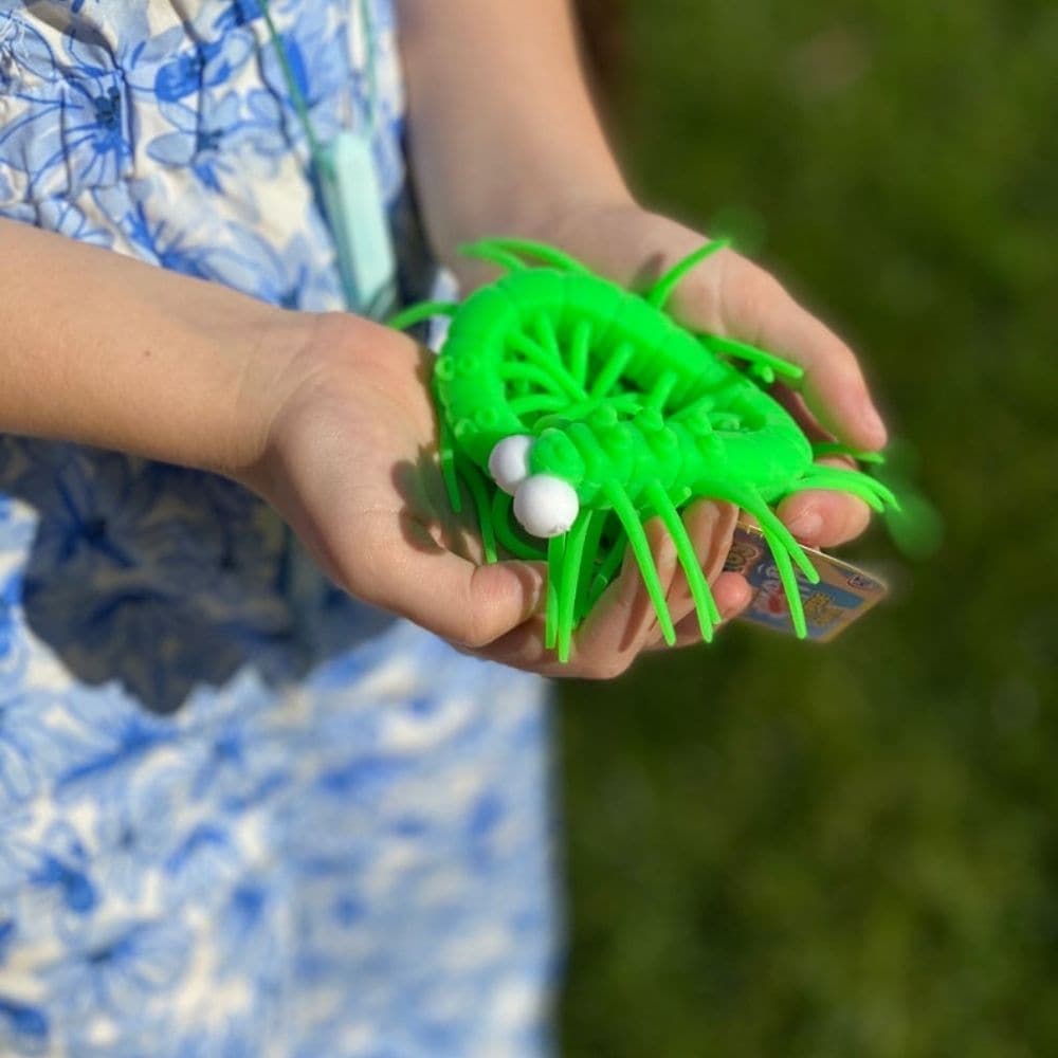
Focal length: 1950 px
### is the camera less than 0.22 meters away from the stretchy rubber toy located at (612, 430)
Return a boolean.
false

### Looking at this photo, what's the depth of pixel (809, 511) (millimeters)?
Seen from the camera, pixel (809, 511) lies at a depth of 492 millimeters.

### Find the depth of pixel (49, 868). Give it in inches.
The z-distance from the camera to pixel (49, 868) is 23.3 inches.

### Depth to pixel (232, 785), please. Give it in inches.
The range from the camera to pixel (232, 785) is 26.0 inches.

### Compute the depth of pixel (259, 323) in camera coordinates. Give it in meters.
Relative to the camera, pixel (259, 323) sits at a depth of 0.512 meters.

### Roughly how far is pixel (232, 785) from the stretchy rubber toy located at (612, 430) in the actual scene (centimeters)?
Measured in 3D, the distance from pixel (232, 785) to the stretchy rubber toy located at (612, 430) is 25.3 centimeters.

